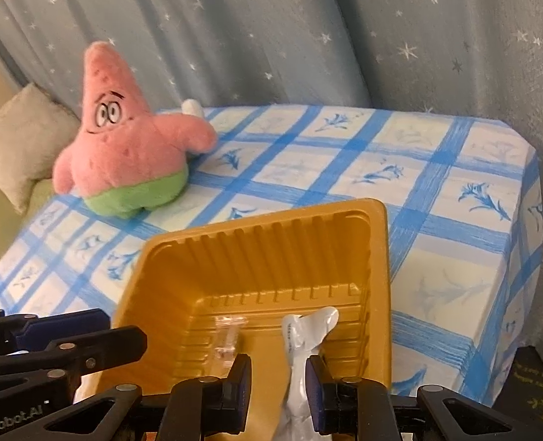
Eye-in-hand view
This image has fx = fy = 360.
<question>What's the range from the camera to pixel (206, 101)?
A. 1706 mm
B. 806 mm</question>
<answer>B</answer>
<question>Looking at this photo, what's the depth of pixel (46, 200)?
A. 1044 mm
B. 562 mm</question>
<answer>A</answer>
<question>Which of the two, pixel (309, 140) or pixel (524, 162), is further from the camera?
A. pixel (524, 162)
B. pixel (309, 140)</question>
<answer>B</answer>
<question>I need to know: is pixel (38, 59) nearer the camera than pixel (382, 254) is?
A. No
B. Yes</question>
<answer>A</answer>
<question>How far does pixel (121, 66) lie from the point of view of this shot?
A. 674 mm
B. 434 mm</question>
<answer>B</answer>
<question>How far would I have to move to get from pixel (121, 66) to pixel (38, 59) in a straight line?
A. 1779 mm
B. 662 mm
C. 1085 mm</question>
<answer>C</answer>
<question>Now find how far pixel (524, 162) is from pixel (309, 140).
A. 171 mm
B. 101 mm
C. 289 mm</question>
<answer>C</answer>
